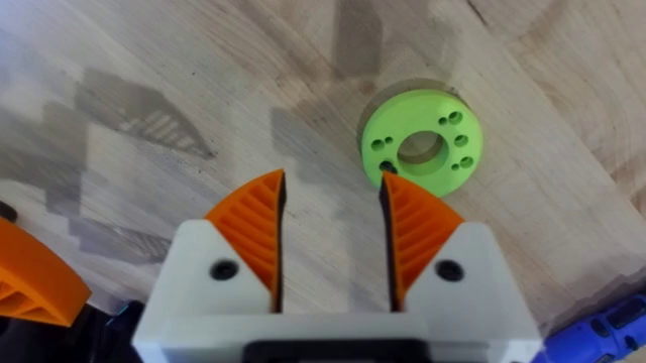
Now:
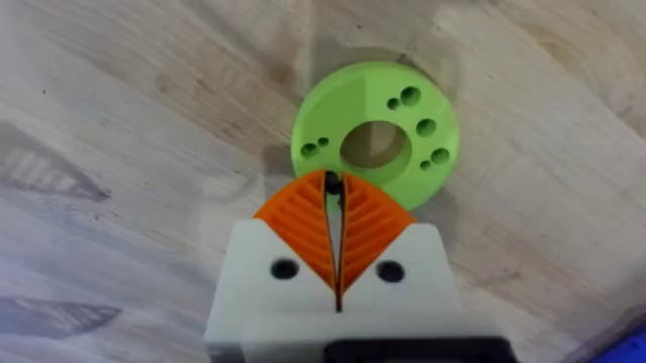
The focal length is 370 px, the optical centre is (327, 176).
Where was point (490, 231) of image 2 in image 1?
[488, 224]
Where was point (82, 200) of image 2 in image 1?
[193, 156]
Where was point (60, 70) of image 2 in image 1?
[210, 60]
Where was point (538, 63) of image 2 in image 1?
[543, 107]
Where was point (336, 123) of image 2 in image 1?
[400, 128]
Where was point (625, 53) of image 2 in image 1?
[602, 110]
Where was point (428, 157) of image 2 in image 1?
[458, 162]
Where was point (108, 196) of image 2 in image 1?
[214, 156]
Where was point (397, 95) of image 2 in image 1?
[446, 116]
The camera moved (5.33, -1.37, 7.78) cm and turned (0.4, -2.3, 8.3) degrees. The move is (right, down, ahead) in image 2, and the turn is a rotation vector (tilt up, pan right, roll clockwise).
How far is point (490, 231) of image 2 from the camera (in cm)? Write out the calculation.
Same point in image 1: (488, 224)
Lens distortion: small
With the camera's turn undone = (488, 224) rotated by (-0.4, 2.3, -8.3) degrees = (512, 202)
Shift in y = 202 - 231 = -29 px
Pixels from centre = 202 - 176 = 26 px
Depth = (focal length * move down - pixels from centre * move ahead) / shift = (370 * (-1.37) - 26 * 7.78) / (-29) = (-506.9 - 202.28) / (-29) = -709.18 / (-29) = 24.5 cm
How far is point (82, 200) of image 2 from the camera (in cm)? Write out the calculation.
Same point in image 1: (193, 156)
Lens distortion: small
With the camera's turn undone = (193, 156) rotated by (-0.4, 2.3, -8.3) degrees = (208, 177)
Shift in x = 208 - 82 = 126 px
Pixels from centre = 208 - 327 = -119 px
Depth = (focal length * move right - pixels from centre * move ahead) / shift = (370 * 5.33 - (-119) * 7.78) / 126 = (1972.1 - (-925.82)) / 126 = 2897.92 / 126 = 23.0 cm
